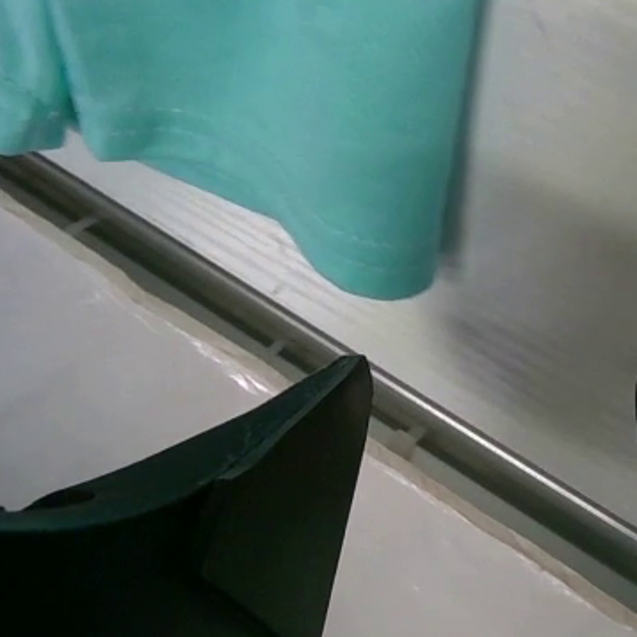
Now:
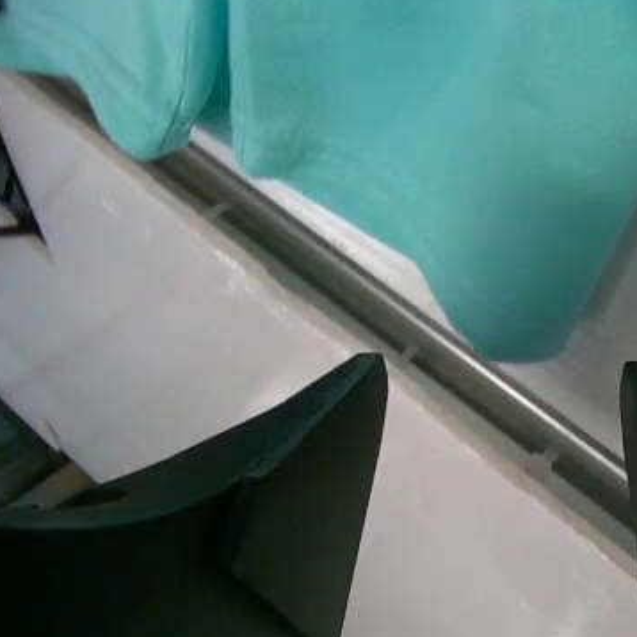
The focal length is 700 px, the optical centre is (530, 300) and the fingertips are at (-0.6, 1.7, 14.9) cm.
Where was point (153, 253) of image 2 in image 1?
[25, 275]
